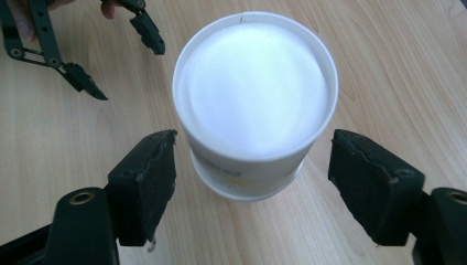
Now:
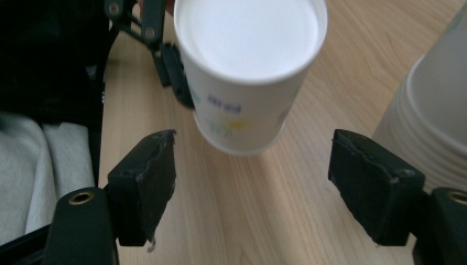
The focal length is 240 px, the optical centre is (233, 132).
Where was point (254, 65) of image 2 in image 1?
moved
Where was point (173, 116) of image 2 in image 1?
[67, 97]
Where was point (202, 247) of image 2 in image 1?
hidden
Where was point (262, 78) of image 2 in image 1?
moved
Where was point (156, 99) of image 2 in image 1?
[51, 77]
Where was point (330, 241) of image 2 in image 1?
[182, 210]
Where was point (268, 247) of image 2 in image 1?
hidden
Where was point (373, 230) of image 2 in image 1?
on the gripper
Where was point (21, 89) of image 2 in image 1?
out of view
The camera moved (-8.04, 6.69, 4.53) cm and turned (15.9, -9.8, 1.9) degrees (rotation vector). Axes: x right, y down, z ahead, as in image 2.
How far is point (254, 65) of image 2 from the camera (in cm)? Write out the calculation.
In image 1: it moved, so can't triangulate
Estimated depth: about 9.2 cm
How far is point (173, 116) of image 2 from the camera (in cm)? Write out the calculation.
In image 1: (67, 97)
Lens distortion: small
Without the rotation = (67, 97) rotated by (-15.9, 9.8, -1.9) degrees = (122, 169)
Parallax in y = 169 - 116 = 53 px
Pixels from centre = 169 - 132 = 37 px
Depth = (focal length * move down - pixels from centre * move ahead) / parallax = (240 * 6.69 - 37 * 4.53) / 53 = (1605.6 - 167.61) / 53 = 1437.99 / 53 = 27.1 cm
